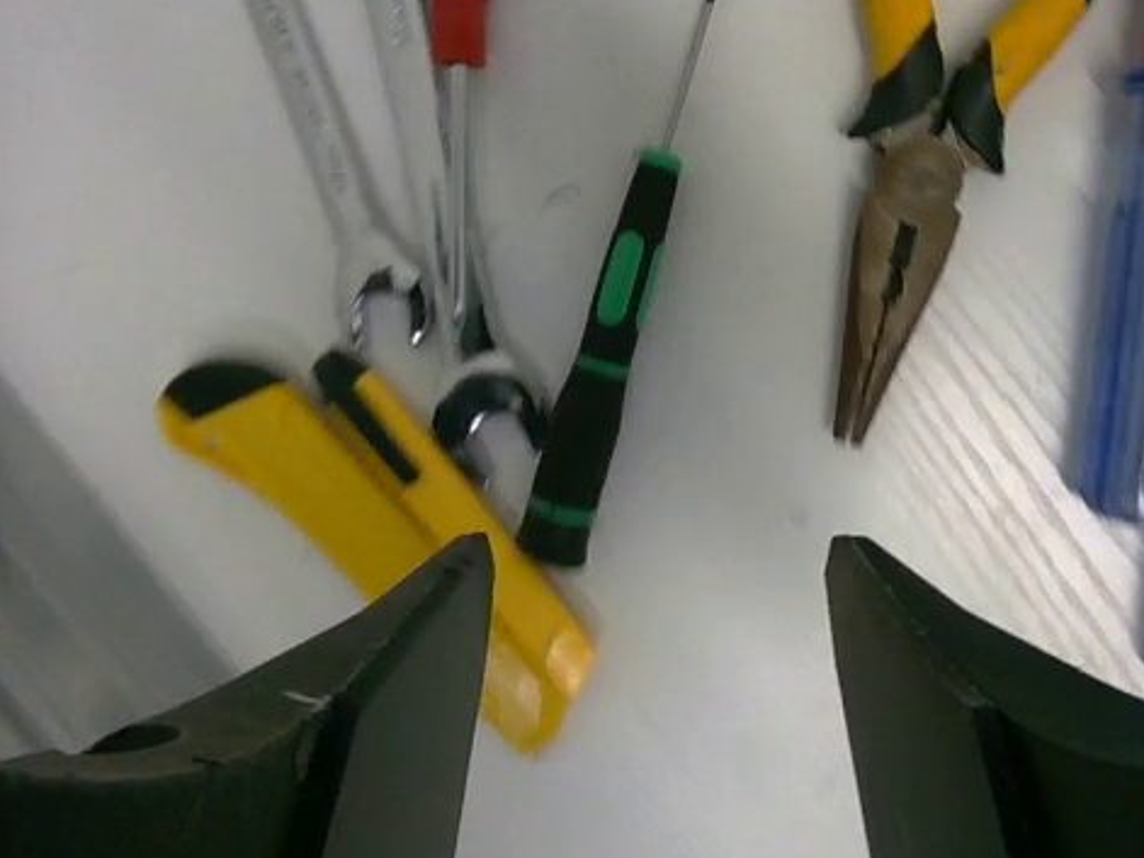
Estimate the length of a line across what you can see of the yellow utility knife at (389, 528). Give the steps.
Real size ≈ 3.9 cm
Opposite edges: (348, 575), (450, 459)
Size in the image = √((450 − 348)² + (575 − 459)²) = 154 px
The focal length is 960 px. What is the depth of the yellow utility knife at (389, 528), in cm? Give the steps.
Depth = focal length × real size / size in the image = 960 × 3.9 / 154 = 24.3 cm
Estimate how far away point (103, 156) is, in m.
0.235
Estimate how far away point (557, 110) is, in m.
0.220
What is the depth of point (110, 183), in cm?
23.6
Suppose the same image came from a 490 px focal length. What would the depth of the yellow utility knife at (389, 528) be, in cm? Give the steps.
Depth = focal length × real size / size in the image = 490 × 3.9 / 154 = 12.4 cm
